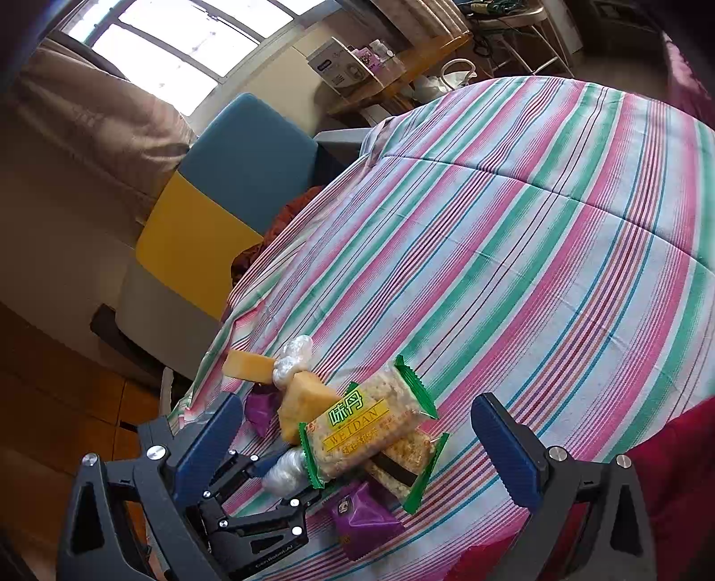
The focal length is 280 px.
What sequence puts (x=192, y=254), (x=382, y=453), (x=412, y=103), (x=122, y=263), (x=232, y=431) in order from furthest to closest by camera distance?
(x=122, y=263) > (x=192, y=254) > (x=412, y=103) > (x=382, y=453) > (x=232, y=431)

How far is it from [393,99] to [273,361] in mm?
752

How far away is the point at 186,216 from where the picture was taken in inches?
31.18

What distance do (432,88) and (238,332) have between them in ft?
2.966

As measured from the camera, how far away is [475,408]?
3.95 inches

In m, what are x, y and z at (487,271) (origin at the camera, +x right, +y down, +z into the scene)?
(0.109, -0.034, 0.210)

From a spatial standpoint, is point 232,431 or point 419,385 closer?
point 232,431

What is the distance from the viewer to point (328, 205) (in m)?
0.492

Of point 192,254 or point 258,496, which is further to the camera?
point 192,254

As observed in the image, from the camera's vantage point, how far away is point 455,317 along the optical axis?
0.214 m

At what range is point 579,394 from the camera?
0.401 feet

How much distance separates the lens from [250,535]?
0.486 ft

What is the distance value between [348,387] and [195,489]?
0.649 ft

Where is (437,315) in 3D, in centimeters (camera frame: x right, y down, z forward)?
(6.9, 0.2, 22.7)

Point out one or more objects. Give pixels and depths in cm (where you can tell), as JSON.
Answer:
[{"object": "cracker packet", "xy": [367, 425], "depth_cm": 17.6}, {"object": "blown-out window", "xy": [179, 54]}]

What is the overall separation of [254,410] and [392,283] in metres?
0.220

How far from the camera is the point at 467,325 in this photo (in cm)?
20.3

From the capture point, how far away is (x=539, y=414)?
13.6 centimetres
